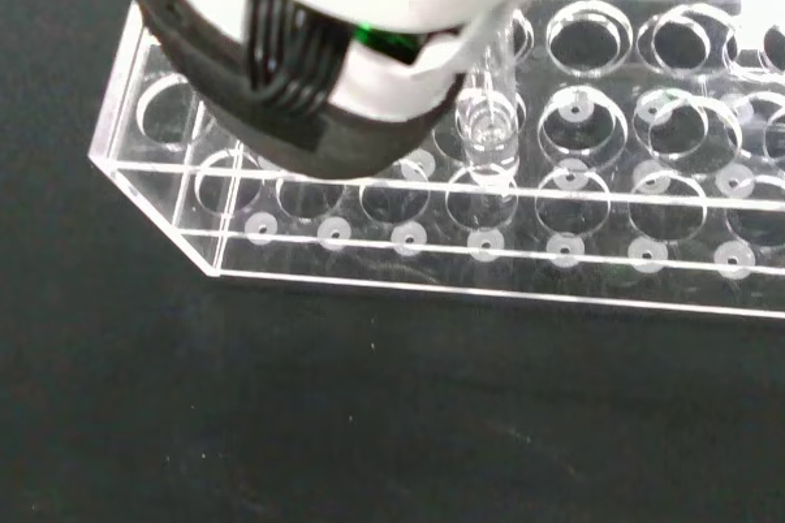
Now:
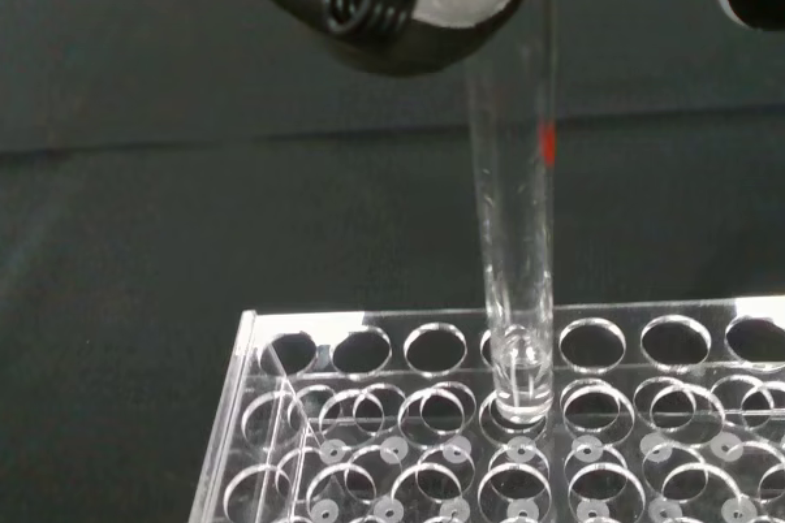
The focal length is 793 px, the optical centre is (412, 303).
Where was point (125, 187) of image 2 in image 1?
out of view
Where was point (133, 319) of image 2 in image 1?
out of view
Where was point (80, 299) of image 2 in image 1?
out of view
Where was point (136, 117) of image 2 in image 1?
out of view
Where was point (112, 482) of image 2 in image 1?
[37, 119]
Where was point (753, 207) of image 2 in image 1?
out of view
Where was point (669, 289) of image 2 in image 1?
out of view
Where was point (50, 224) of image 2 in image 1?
out of view
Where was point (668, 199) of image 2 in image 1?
out of view
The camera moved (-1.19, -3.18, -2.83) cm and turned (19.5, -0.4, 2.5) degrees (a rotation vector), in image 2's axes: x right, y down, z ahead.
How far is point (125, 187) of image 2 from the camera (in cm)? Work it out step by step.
Match in image 1: out of view, so can't triangulate
Estimated depth ≈ 43.0 cm
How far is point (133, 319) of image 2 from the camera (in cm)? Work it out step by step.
Match in image 1: out of view, so can't triangulate
Estimated depth ≈ 36.9 cm
